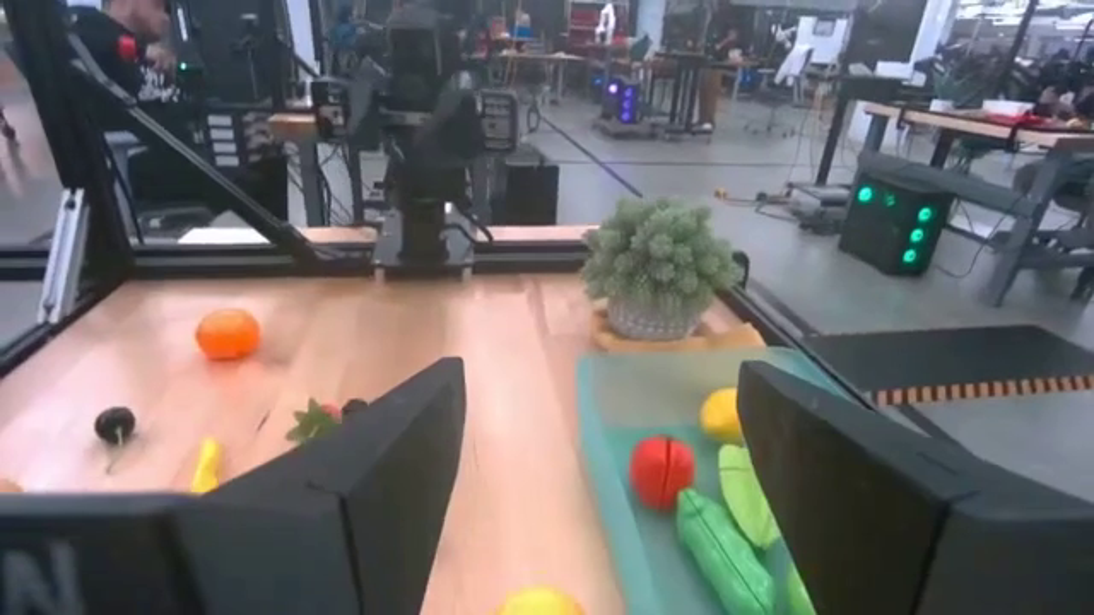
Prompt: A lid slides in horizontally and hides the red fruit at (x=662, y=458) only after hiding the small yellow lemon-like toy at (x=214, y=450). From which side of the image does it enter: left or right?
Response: Left.

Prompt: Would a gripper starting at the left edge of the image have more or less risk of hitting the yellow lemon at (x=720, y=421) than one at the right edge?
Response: Less.

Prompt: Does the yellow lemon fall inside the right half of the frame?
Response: Yes.

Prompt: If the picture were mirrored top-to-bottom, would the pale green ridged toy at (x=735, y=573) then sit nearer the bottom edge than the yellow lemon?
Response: No.

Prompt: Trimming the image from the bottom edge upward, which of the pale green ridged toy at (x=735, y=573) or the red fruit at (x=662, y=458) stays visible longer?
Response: The red fruit.

